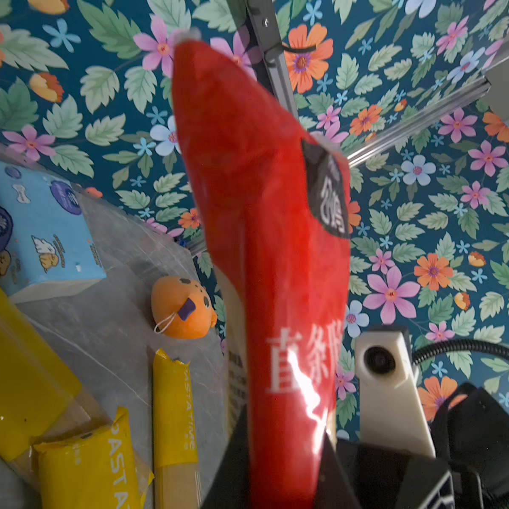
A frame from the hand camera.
Q1. Estimate the camera's range to the red pasta pack @ [269, 183].
(a) 1.1in (b) 2.4in
A1. (b)

Q2. The orange plush toy width?
(a) 21.8in (b) 4.1in (c) 12.5in (d) 7.1in
A2. (b)

Q3. Which of the light-blue tissue pack @ [32, 239] and the orange plush toy is at the greater distance from the camera?
(a) the orange plush toy (b) the light-blue tissue pack
A3. (a)

